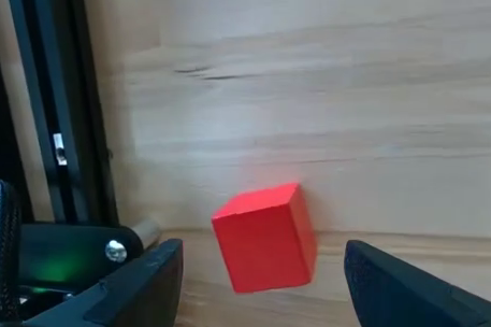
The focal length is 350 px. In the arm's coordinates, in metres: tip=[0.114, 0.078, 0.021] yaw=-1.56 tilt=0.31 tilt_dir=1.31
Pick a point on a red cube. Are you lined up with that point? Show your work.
Red cube: pixel (265, 239)
Spot straight below the gripper: (278, 244)
Gap right in the image ≈ -0.004 m
Gap up in the image ≈ 0.001 m
Image right, in the arm's axes = (cos(yaw), sin(yaw)) = (cos(-1.56), sin(-1.56)) = (0.011, -1.000)
Image up, in the arm's axes = (-sin(yaw), cos(yaw)) = (1.000, 0.011)
Move = gap right × image right + gap up × image up = -0.004 × (0.011, -1.000) + 0.001 × (1.000, 0.011) = (0.001, 0.004) m
Target = tip + move = (0.114, 0.078) + (0.001, 0.004) = (0.115, 0.082) m
Distance to move = √(0.001² + 0.004²) = 0.004 m
Lined up (within 0.02 m)? 0.004 < 0.02, so yes
